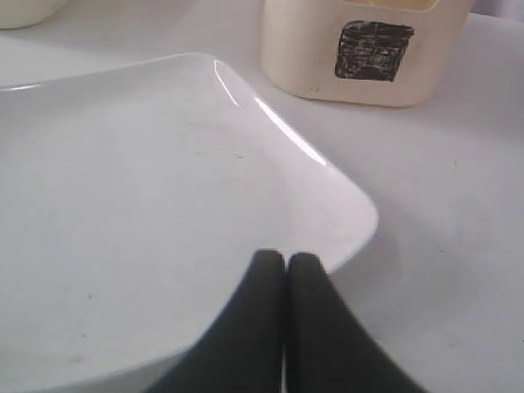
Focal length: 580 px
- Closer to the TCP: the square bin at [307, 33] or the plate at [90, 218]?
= plate
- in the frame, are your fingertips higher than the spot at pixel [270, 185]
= no
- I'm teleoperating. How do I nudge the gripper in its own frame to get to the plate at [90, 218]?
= left 4.6 inches, down 3.9 inches, forward 8.3 inches
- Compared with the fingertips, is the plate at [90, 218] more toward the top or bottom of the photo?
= top
